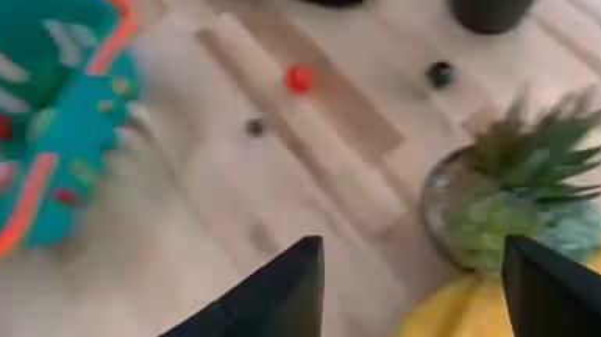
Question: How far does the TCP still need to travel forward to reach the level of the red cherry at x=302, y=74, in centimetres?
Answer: 37.2 centimetres.

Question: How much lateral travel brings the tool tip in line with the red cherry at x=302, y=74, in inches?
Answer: 3.0 inches left.

